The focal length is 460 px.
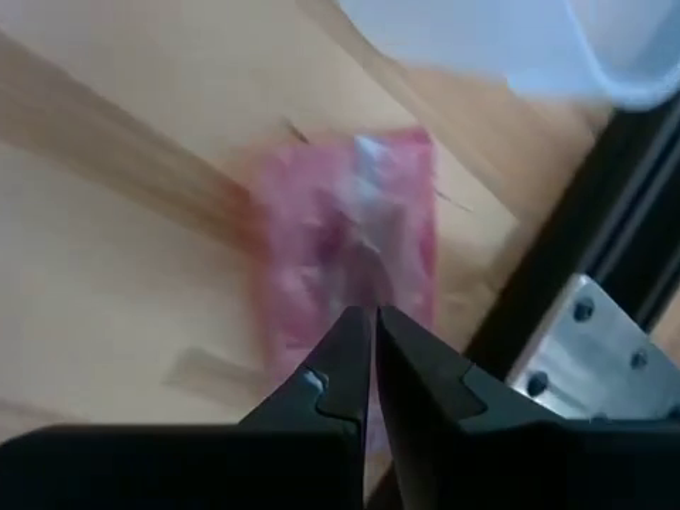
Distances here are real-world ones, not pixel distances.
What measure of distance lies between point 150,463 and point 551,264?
161mm

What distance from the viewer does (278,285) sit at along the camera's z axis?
13.1 cm

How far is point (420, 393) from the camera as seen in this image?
0.075m

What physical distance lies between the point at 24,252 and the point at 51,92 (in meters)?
0.036

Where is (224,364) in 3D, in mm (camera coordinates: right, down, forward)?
(-33, 31, 132)

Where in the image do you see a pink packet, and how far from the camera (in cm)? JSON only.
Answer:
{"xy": [347, 248], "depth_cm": 13.7}

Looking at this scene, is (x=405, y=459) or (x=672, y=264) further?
(x=672, y=264)

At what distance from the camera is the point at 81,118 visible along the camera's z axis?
0.326ft

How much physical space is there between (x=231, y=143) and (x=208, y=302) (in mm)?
42

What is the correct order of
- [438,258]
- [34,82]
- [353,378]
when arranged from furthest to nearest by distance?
[438,258] > [34,82] > [353,378]

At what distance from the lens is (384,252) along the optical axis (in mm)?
143

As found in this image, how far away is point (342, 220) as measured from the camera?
0.134m

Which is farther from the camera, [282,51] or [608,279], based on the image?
[608,279]

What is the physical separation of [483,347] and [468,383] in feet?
0.350

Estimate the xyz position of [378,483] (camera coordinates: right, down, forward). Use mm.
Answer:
(14, 85, 171)

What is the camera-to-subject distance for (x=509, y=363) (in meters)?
0.161

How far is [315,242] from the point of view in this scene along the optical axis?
0.132m

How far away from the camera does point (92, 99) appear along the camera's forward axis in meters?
0.099
